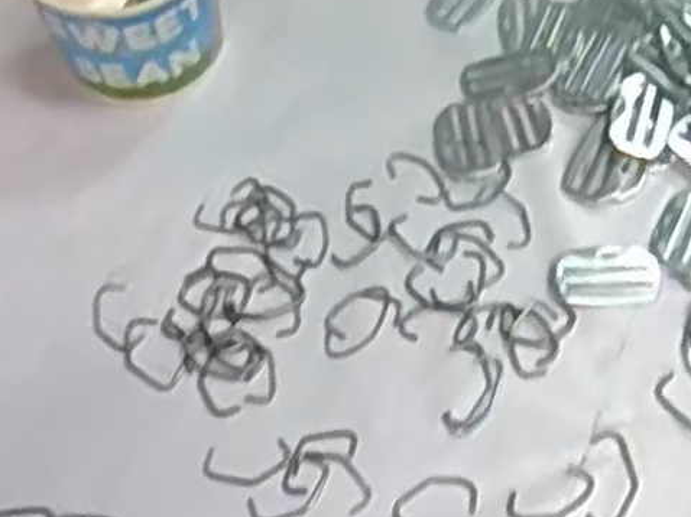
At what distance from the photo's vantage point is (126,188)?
52.8 centimetres

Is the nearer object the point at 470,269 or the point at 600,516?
the point at 600,516

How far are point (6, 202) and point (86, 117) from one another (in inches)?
2.36

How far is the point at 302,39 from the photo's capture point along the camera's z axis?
569mm

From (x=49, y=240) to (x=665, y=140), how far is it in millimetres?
291

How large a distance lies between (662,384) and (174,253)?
0.223 metres

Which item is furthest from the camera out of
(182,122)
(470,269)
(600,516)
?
(182,122)

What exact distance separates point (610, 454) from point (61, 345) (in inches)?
9.40

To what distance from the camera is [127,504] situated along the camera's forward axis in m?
0.444

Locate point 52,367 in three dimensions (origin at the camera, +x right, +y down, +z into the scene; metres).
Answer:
(-0.127, 0.047, 0.480)

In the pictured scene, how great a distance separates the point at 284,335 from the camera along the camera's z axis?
1.572 ft

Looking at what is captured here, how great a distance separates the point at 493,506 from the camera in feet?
1.420

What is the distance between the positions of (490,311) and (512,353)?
0.88 inches

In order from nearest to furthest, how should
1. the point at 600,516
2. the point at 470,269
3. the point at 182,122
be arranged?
1. the point at 600,516
2. the point at 470,269
3. the point at 182,122

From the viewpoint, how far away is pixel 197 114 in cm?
54.7

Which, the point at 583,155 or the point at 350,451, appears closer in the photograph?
the point at 350,451

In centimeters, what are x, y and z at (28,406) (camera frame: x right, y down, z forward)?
(-13.4, 6.3, 47.1)

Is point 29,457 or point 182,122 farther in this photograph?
point 182,122

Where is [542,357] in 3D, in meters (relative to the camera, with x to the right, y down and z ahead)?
(0.083, 0.042, 0.462)

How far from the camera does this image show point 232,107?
548mm

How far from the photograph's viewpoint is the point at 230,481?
446 mm

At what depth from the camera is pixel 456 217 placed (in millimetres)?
506

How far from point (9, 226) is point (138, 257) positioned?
6.5 cm
